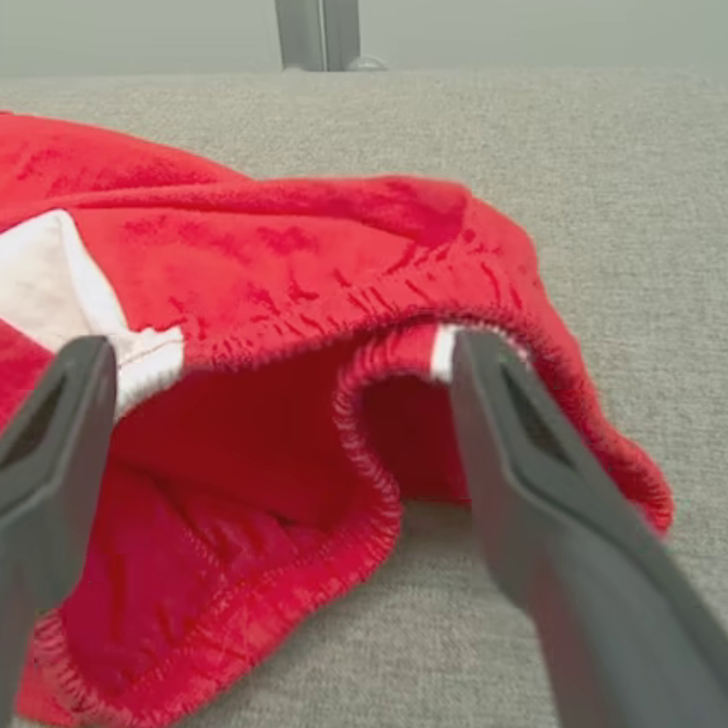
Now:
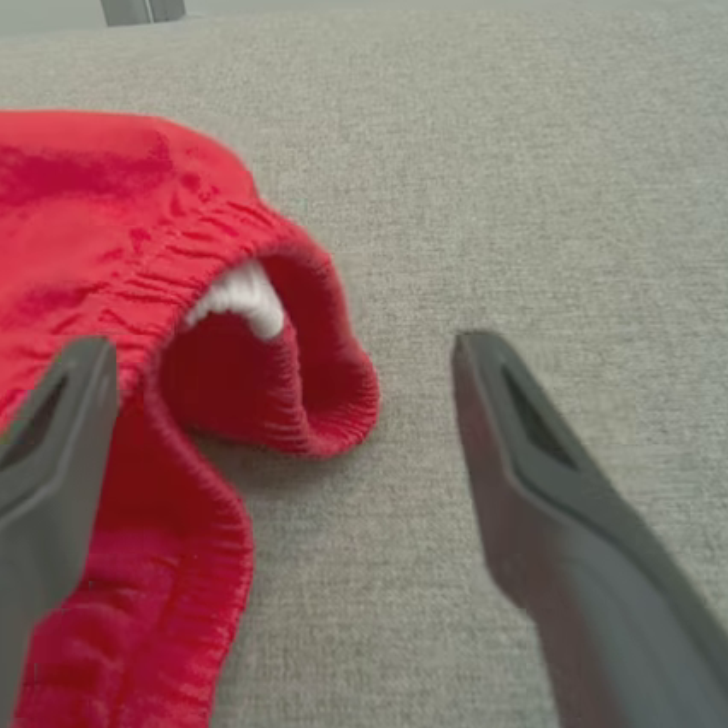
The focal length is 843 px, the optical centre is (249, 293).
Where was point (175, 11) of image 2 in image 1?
[351, 50]
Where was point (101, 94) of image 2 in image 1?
[334, 144]
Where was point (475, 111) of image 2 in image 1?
out of view
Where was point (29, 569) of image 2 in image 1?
on the gripper
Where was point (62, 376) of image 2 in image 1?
on the gripper
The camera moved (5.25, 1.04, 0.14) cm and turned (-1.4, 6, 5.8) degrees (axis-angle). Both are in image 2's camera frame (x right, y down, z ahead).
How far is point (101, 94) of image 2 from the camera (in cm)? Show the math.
Same point in image 1: (334, 144)
Lens distortion: small
With the camera's turn undone = (334, 144) rotated by (1.4, -6, -5.8) degrees = (229, 120)
Shift in x = 229 - 101 = 128 px
Pixels from centre = 229 - 249 = -20 px
Depth = (focal length × move right - pixels from centre × move ahead) / shift = (843 × 5.25 - (-20) × 0.14) / 128 = (4425.75 - (-2.8)) / 128 = 4428.55 / 128 = 34.6 cm
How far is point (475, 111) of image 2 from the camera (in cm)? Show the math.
Same point in image 1: out of view, so can't triangulate
Depth by eye ≈ 29.7 cm
